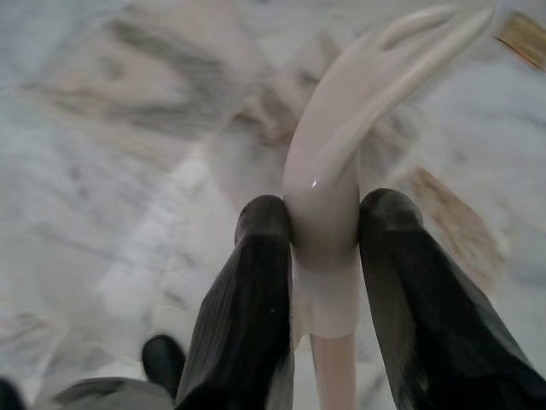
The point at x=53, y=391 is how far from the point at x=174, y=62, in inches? I'd say 26.9 in.
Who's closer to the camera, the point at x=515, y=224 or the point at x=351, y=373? The point at x=351, y=373 sits closer.
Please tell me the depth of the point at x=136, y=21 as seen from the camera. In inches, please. The point at x=136, y=21 sits about 31.7 in away.
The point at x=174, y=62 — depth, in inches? That's 30.5 in.
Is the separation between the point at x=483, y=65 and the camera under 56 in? yep
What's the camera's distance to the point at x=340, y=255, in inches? It's about 3.8 in away.
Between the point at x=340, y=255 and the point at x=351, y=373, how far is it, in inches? It comes to 3.0 in.
